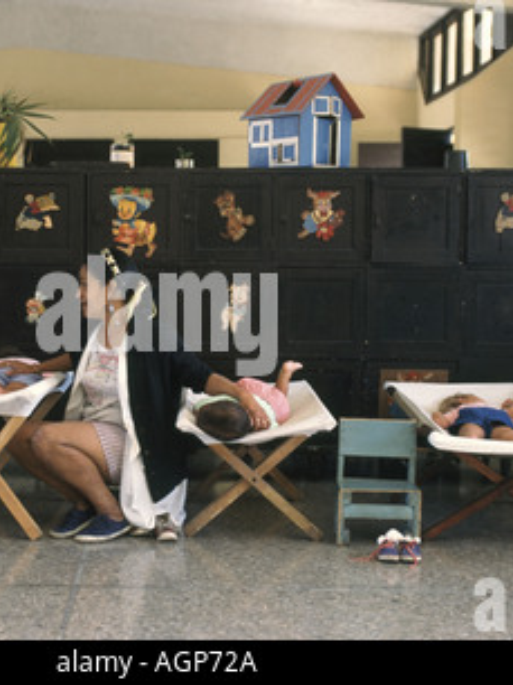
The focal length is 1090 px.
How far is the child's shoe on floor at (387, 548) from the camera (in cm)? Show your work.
Opposite edges: (390, 528), (390, 562)
Real size ≈ 14.2 cm
Apparent size = 562 - 528 = 34 px
Distance from the camera = focal length · real size / apparent size = 1090 · 14.2 / 34 = 455.2 cm
